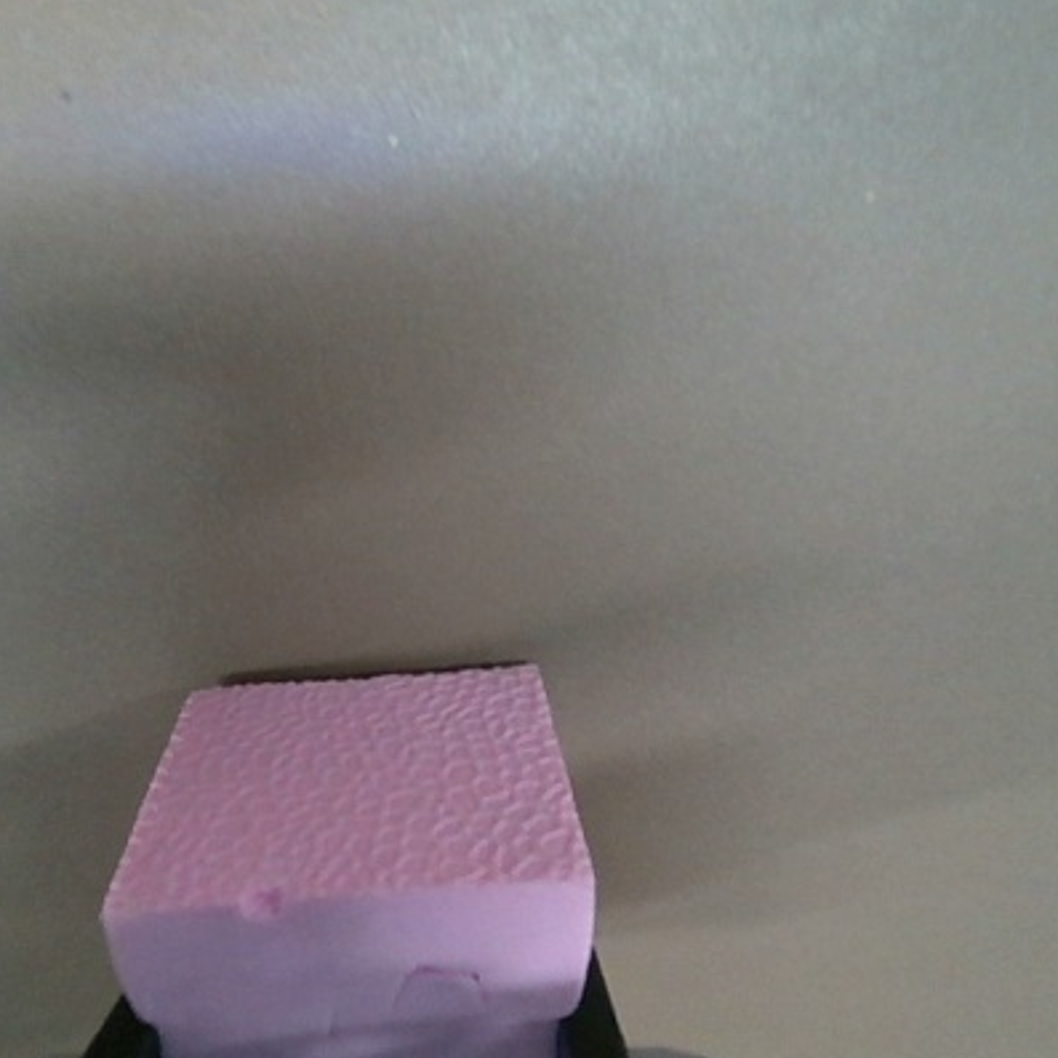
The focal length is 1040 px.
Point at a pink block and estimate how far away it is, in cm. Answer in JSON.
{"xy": [355, 859], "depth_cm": 12.5}
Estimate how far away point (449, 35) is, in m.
0.141
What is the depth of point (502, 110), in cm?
14.5
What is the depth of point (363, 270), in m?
0.153
